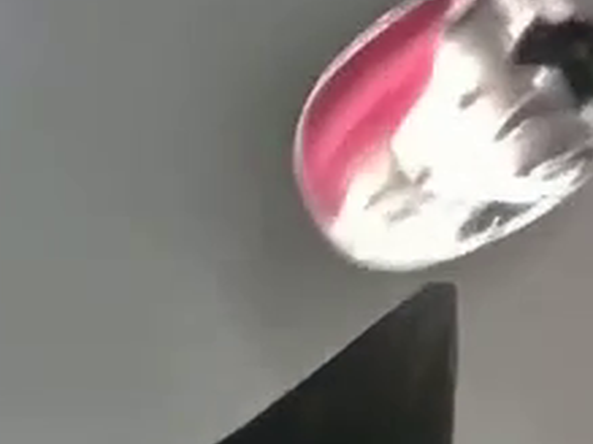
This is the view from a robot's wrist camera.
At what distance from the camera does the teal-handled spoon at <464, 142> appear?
About 0.136m from the camera.
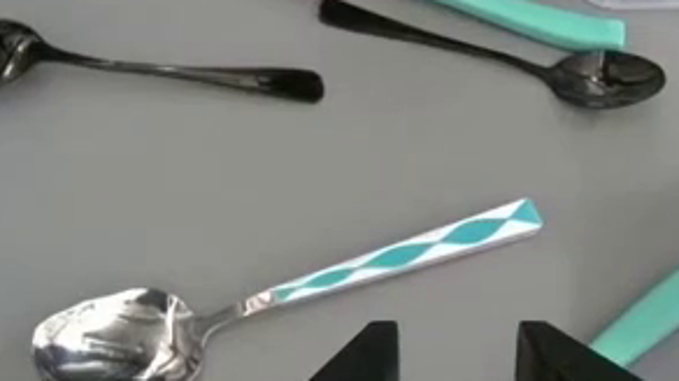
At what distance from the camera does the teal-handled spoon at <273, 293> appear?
About 0.288m from the camera.
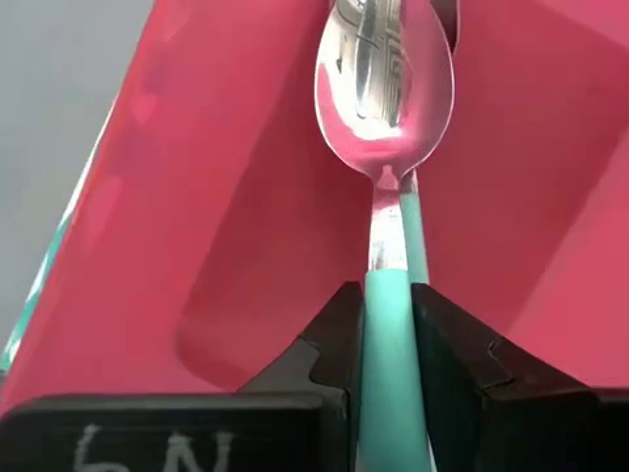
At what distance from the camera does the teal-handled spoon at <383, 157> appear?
About 0.112m from the camera.
